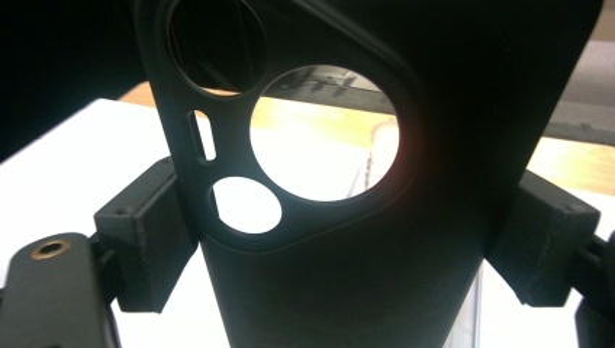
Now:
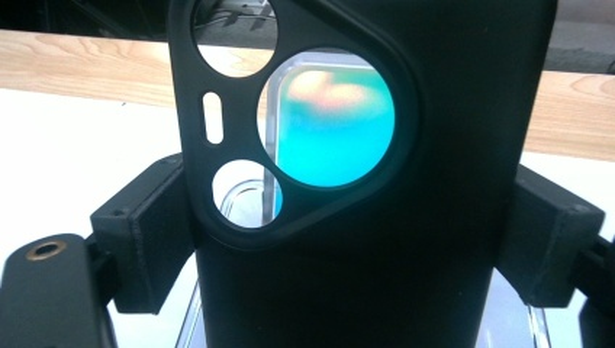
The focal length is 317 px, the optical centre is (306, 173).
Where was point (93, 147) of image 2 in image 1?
[263, 152]
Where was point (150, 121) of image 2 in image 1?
[295, 142]
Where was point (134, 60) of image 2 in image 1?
[279, 109]
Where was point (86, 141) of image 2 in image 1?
[259, 149]
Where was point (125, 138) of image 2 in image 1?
[281, 150]
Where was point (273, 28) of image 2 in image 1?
[351, 96]
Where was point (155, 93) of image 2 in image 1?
[292, 129]
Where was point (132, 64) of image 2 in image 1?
[278, 112]
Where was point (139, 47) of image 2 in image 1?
[282, 102]
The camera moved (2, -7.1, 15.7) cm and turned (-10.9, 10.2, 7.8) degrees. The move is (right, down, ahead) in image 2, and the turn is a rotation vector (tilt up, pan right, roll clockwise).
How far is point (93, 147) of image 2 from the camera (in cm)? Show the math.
In image 1: (263, 152)
Lens distortion: small
Corrected for the turn = (263, 152) rotated by (10.9, -10.2, -7.8) degrees = (194, 98)
Parallax in x = 194 - 93 = 101 px
Pixels from centre = 194 - 306 = -112 px
Depth = (focal length × move right - pixels from centre × move ahead) / parallax = (317 × 2 - (-112) × 15.7) / 101 = (634 - (-1758.4)) / 101 = 2392.4 / 101 = 23.7 cm
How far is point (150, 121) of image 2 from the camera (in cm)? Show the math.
In image 1: (295, 142)
Lens distortion: small
Corrected for the turn = (295, 142) rotated by (10.9, -10.2, -7.8) degrees = (227, 84)
Parallax in x = 227 - 150 = 77 px
Pixels from centre = 227 - 306 = -79 px
Depth = (focal length × move right - pixels from centre × move ahead) / parallax = (317 × 2 - (-79) × 15.7) / 77 = (634 - (-1240.3)) / 77 = 1874.3 / 77 = 24.3 cm
